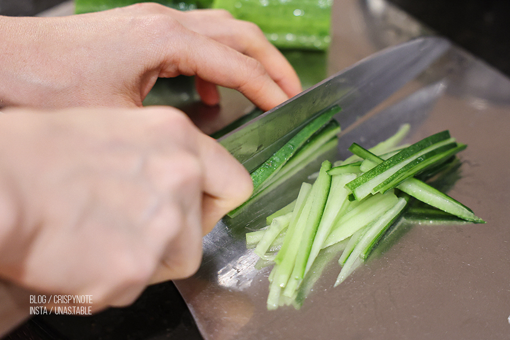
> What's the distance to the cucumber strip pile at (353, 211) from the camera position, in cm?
24.1
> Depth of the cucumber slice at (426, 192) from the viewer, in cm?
24.5
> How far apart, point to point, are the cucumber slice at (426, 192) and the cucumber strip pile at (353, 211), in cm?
3.6
